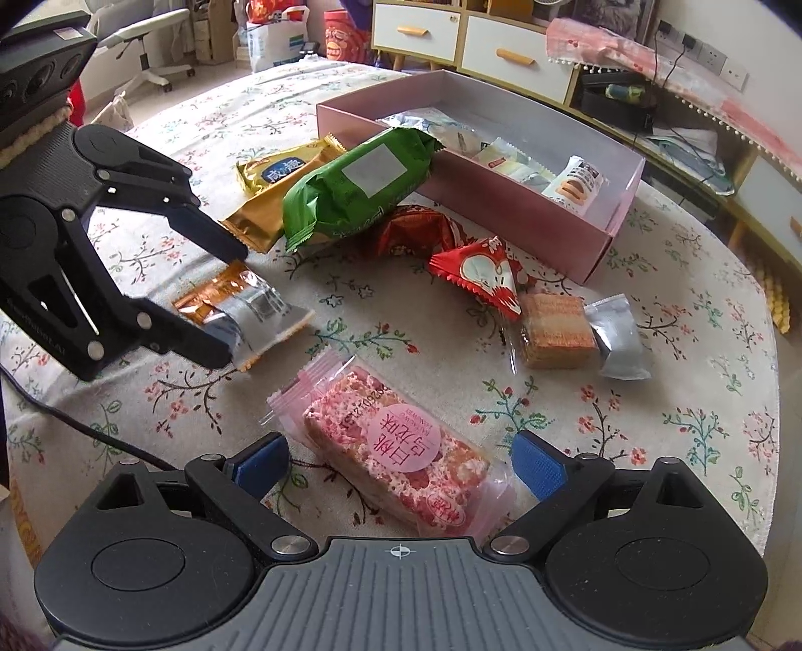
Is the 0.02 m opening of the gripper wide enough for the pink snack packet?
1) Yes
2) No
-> 2
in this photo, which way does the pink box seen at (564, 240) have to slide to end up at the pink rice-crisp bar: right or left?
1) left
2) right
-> 1
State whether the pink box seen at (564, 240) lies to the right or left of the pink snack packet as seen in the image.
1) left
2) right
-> 2
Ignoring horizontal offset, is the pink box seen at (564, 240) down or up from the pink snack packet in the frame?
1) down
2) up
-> 2
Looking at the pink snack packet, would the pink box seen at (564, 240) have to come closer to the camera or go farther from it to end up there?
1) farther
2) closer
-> 2
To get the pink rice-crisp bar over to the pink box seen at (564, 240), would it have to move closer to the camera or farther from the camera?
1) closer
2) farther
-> 2
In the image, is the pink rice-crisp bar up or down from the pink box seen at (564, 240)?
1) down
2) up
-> 1
